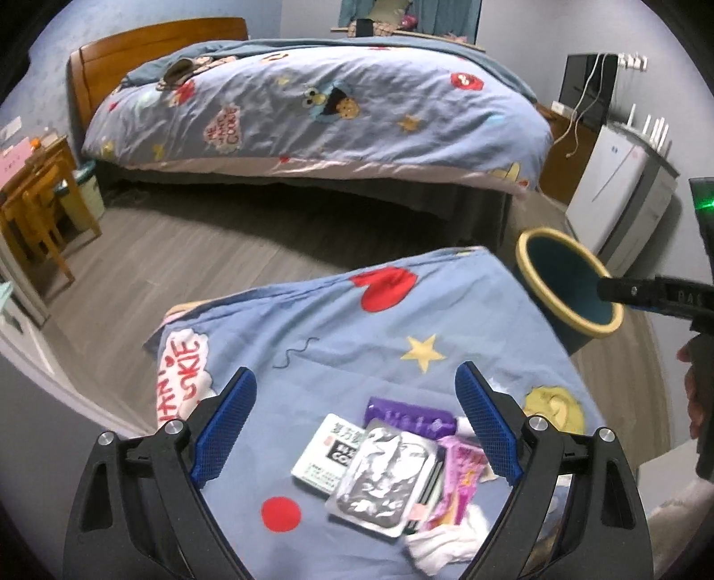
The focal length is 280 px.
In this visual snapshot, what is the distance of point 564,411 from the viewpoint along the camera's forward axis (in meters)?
0.253

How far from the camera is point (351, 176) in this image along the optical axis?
0.579 meters

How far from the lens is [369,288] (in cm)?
34.7

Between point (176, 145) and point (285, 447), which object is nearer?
point (285, 447)

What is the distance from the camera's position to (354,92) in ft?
1.666

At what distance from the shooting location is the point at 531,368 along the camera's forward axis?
0.293 metres

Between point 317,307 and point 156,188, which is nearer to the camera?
point 317,307

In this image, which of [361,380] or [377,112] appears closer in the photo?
[361,380]

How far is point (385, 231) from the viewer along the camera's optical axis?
828mm

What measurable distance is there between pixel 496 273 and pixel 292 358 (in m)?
0.327

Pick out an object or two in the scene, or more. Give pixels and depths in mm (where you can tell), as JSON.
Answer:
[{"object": "blue cartoon-print cover", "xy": [357, 330], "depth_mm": 320}, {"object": "wooden chair", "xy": [36, 210]}, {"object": "white appliance", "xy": [620, 192]}, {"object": "bed", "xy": [313, 103], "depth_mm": 543}, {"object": "white box", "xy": [328, 453], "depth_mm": 214}, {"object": "pink wrapper", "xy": [460, 484], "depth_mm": 202}]

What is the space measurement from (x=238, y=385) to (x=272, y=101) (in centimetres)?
73.4

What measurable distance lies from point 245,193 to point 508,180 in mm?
885

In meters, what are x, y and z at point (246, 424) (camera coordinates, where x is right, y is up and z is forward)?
(-0.110, -0.129, 0.235)

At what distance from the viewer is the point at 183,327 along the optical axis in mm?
292

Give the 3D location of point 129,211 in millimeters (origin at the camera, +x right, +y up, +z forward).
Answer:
(-1035, 377, 884)

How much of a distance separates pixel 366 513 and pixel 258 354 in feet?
0.639

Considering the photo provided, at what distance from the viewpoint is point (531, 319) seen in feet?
1.128
